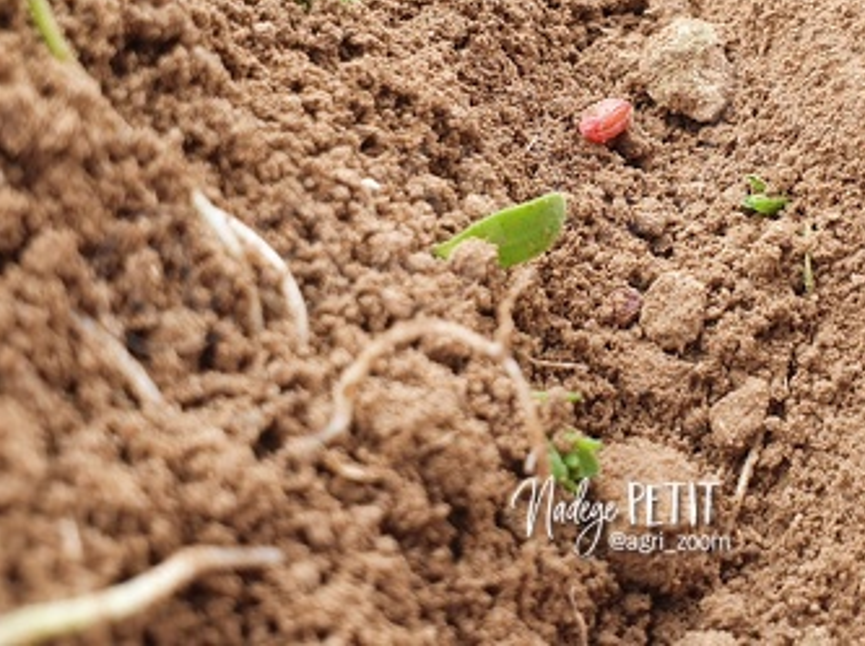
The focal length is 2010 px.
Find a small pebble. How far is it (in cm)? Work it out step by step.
Location: (687, 71)
Edges: (666, 27), (713, 120)
Size in the image = √((713 - 666)² + (120 - 27)²) = 104 px
Physical size ≈ 2.8 cm
Depth = focal length × physical size / size in the image = 2010 × 2.8 / 104 = 54.1 cm
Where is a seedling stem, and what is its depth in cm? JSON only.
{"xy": [40, 1], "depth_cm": 41.9}
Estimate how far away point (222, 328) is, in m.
0.420
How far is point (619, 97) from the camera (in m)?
0.547
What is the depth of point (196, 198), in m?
0.428
